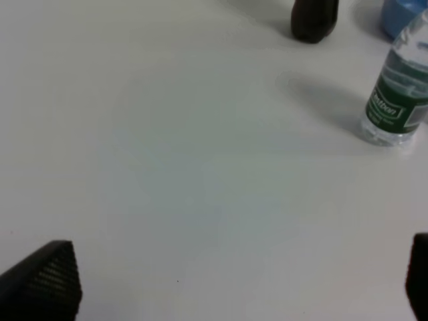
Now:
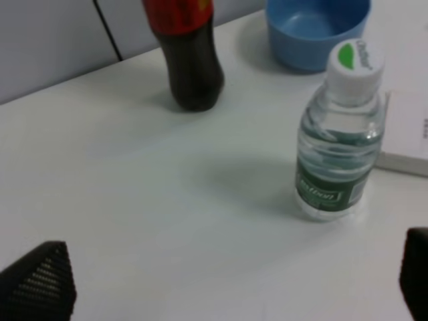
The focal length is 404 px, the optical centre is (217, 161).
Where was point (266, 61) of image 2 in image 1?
[372, 28]
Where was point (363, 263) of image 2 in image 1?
[396, 179]
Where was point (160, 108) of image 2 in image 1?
[275, 31]
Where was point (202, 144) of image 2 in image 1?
[299, 65]
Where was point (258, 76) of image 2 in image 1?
[362, 36]
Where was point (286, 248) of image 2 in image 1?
[340, 150]
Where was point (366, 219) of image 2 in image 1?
[410, 155]
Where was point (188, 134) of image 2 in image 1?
[291, 55]
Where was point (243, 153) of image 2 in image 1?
[329, 82]
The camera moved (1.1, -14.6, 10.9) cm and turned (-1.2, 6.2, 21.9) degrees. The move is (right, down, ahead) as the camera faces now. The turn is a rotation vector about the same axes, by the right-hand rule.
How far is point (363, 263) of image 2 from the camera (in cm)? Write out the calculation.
In image 1: (396, 179)
Lens distortion: small
With the camera's turn undone = (396, 179) rotated by (1.2, -6.2, -21.9) degrees = (340, 113)
Disparity in y = 113 - 263 = -150 px
Pixels from centre = 113 - 161 = -48 px
Depth = (focal length × move down - pixels from centre × move ahead) / disparity = (404 × (-14.6) - (-48) × 10.9) / (-150) = (-5898.4 - (-523.2)) / (-150) = -5375.2 / (-150) = 35.8 cm
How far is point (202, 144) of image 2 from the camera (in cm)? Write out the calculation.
In image 1: (299, 65)
Lens distortion: small
With the camera's turn undone = (299, 65) rotated by (1.2, -6.2, -21.9) degrees = (213, 42)
Disparity in y = 42 - 144 = -102 px
Pixels from centre = 42 - 161 = -119 px
Depth = (focal length × move down - pixels from centre × move ahead) / disparity = (404 × (-14.6) - (-119) × 10.9) / (-102) = (-5898.4 - (-1297.1)) / (-102) = -4601.3 / (-102) = 45.1 cm
